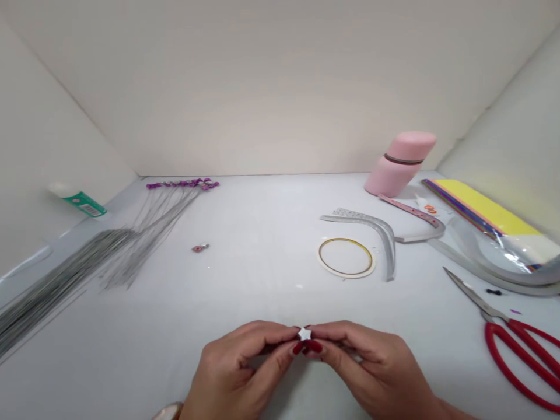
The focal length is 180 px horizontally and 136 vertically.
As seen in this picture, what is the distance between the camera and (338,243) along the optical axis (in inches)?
12.38

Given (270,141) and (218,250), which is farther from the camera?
(270,141)

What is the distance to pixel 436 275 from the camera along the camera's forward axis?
0.903ft

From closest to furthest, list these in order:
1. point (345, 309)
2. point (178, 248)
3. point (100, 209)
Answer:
point (345, 309), point (178, 248), point (100, 209)

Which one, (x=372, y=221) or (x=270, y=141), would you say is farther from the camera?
(x=270, y=141)

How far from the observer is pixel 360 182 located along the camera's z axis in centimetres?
46.9

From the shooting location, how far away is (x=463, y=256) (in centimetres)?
29.8

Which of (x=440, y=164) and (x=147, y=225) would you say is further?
(x=440, y=164)

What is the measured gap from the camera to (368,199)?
1.351 ft

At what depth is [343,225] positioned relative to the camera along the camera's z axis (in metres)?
0.346

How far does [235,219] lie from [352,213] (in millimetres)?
236

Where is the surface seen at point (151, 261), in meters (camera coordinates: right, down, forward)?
(-0.205, 0.109, 0.282)

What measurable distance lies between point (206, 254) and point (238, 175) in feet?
0.962

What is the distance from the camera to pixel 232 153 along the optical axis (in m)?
0.539

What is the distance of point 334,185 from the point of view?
1.498ft

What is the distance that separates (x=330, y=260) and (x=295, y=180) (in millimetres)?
278

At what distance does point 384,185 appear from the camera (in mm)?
397

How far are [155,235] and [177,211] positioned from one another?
79 millimetres

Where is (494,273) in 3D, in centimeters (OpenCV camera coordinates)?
(31.8, 12.6, 27.8)

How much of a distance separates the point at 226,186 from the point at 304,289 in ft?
1.118

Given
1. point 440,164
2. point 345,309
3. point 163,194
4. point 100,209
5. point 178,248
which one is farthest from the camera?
point 440,164

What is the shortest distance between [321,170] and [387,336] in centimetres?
45.4

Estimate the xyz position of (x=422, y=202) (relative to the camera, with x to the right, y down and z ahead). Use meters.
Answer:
(0.309, -0.021, 0.403)
